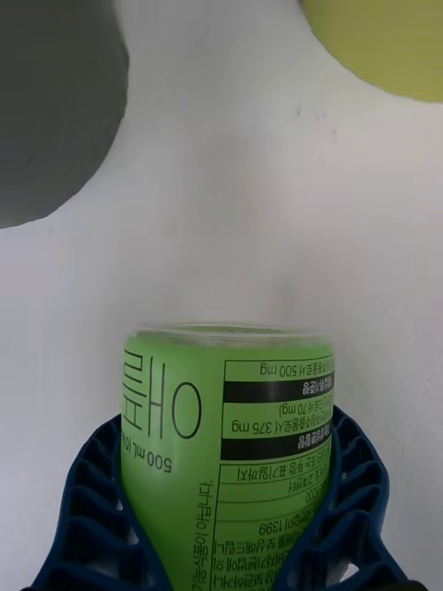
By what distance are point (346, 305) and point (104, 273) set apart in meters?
0.122

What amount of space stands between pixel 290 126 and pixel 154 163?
0.233 ft

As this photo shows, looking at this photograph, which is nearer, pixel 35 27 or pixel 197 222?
pixel 35 27

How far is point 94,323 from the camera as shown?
0.620 feet

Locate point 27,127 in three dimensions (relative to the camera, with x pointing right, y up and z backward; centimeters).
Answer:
(-7.9, 6.9, -14.6)

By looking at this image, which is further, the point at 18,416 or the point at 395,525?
the point at 18,416

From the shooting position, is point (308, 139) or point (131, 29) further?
point (131, 29)

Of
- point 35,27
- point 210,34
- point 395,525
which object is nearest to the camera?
point 35,27

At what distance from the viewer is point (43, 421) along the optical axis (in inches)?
7.50

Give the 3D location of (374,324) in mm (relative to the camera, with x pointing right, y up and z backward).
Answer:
(70, -13, -165)

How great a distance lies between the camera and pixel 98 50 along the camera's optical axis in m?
0.169

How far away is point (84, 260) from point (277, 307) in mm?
104

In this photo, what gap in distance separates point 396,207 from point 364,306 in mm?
48

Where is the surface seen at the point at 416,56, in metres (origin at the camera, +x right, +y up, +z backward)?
(0.080, 0.098, -0.147)

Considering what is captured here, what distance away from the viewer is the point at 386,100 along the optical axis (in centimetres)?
17.0

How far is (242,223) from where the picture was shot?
0.178 meters

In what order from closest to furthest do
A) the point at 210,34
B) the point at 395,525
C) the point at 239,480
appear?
the point at 239,480 → the point at 395,525 → the point at 210,34

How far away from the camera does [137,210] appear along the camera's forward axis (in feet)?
0.619

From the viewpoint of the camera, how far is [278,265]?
0.174 meters

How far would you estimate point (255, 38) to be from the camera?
0.183 m

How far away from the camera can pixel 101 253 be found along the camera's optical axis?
0.625ft

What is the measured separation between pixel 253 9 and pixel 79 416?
0.748 feet

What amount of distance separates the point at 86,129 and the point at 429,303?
7.12 inches
